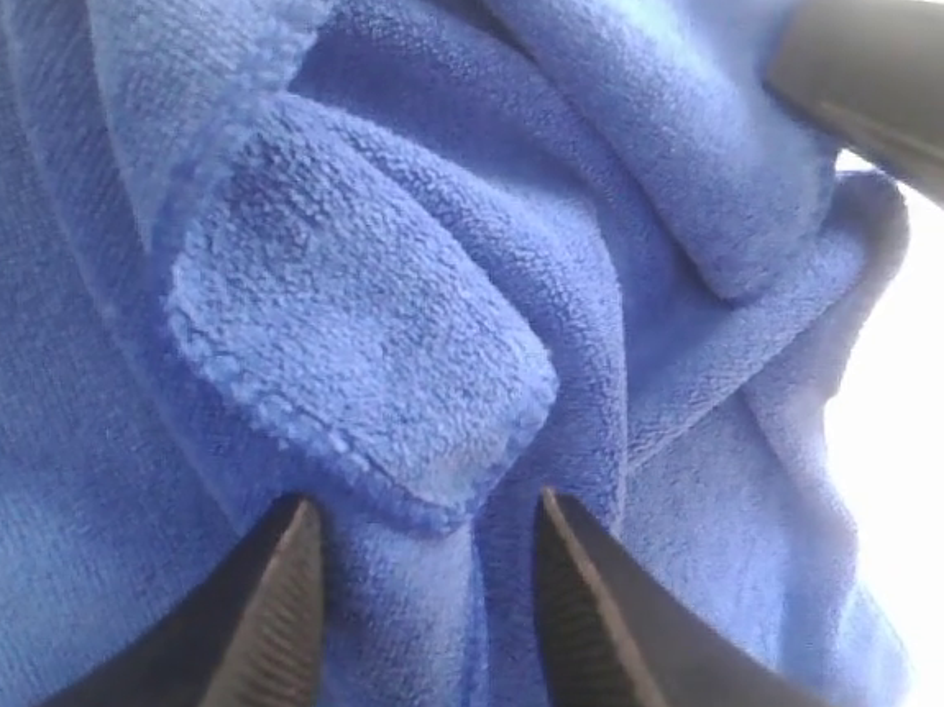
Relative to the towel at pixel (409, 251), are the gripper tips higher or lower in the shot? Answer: lower
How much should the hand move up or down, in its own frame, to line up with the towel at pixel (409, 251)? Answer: 4.2cm up
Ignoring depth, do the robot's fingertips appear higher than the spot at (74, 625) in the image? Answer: yes
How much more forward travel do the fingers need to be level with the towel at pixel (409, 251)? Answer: 1.5cm
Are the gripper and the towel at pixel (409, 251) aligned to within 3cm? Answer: no
